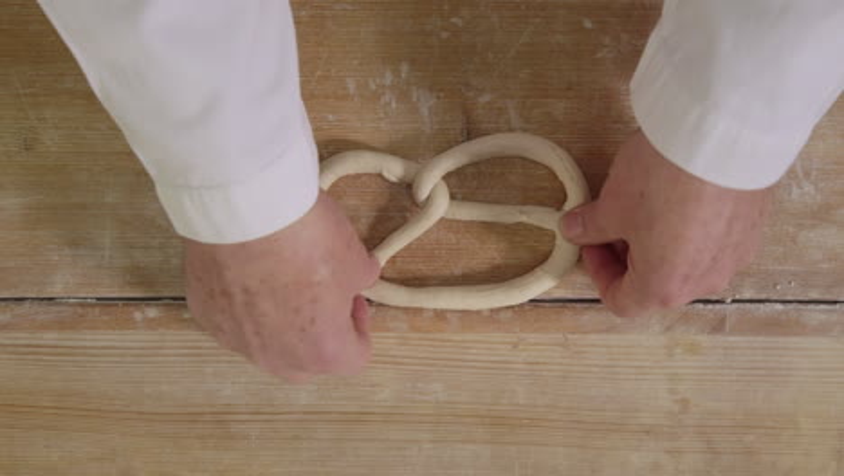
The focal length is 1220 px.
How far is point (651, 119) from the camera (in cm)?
74.2
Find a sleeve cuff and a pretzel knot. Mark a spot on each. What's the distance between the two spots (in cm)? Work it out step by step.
Sleeve cuff: at (706, 128), depth: about 71.9 cm
Pretzel knot: at (467, 210), depth: about 87.6 cm
Difference in the image plane: about 14.2 cm
Depth difference = 87.6 - 71.9 = 15.7 cm
Total distance = sqrt(difference in the image plane^2 + depth difference^2) = sqrt(14.2^2 + 15.7^2) = 21.2 cm
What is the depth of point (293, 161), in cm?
73.1
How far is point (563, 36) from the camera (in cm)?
89.3
